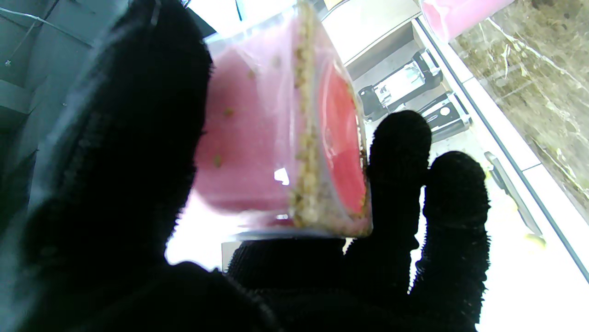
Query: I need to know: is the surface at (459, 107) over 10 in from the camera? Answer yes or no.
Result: Yes.
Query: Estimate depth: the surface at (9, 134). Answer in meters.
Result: The depth is 1.702 m.
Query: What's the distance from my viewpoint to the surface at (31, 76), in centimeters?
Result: It's roughly 190.9 cm from the lens.
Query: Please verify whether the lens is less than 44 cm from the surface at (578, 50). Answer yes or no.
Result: Yes.
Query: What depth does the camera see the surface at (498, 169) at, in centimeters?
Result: 51.3 cm from the camera.
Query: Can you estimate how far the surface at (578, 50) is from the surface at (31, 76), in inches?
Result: 115.4 in
